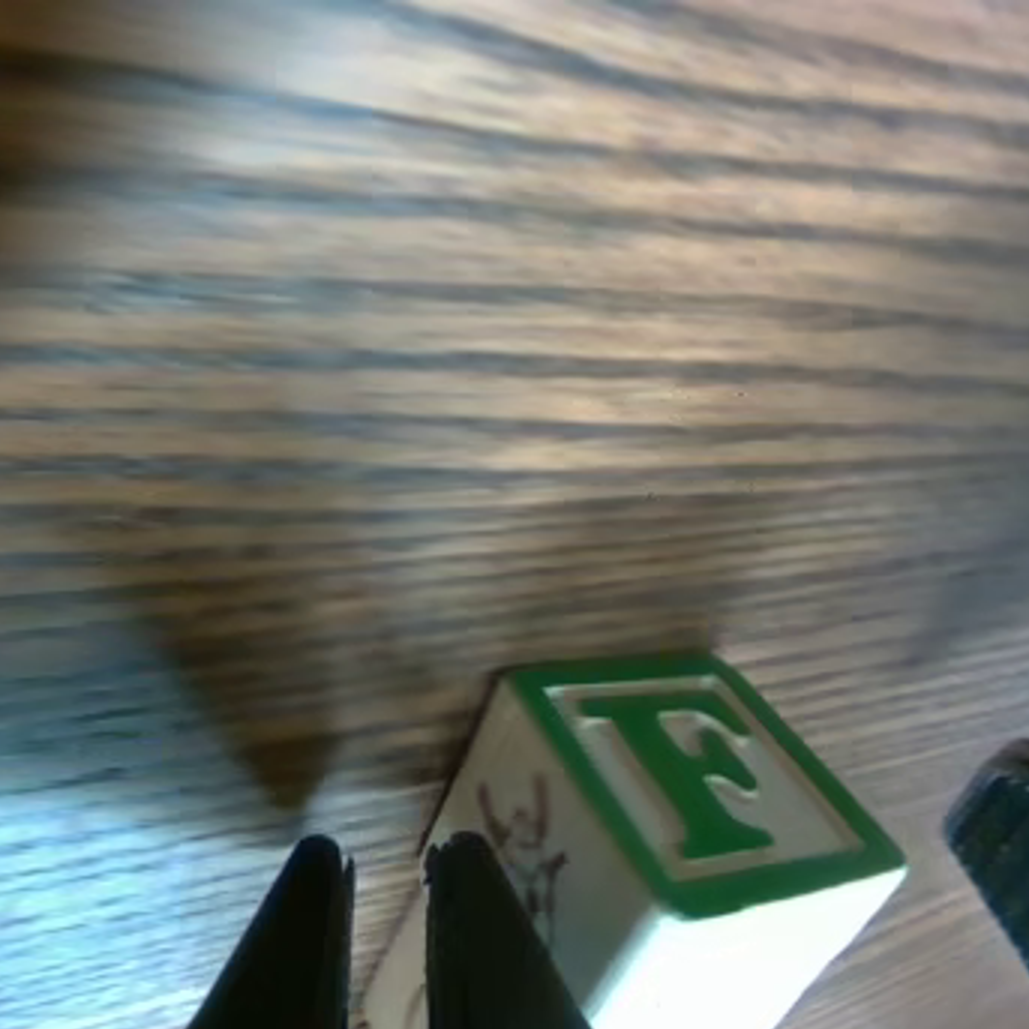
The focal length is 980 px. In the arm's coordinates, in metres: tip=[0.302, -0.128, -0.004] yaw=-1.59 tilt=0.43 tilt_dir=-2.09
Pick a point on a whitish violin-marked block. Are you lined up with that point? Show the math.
Whitish violin-marked block: pixel (703, 859)
Spot straight below the gripper: (338, 821)
Gap right in the image ≈ 0.024 m
Gap up in the image ≈ 0.013 m (measured in the arm's xy plane; from this camera angle, the point appears below the landing spot)
Image right, in the arm's axes = (cos(yaw), sin(yaw)) = (cos(-1.59), sin(-1.59)) = (-0.019, -1.000)
Image up, in the arm's axes = (-sin(yaw), cos(yaw)) = (1.000, -0.019)
Move = gap right × image right + gap up × image up = 0.024 × (-0.019, -1.000) + 0.013 × (1.000, -0.019) = (0.013, -0.024) m
New position = tip + move = (0.302, -0.128) + (0.013, -0.024) = (0.315, -0.152) m
Distance to move = √(0.013² + (-0.024)²) = 0.027 m
Lined up (within 0.02 m)? 0.027 ≥ 0.02, so no
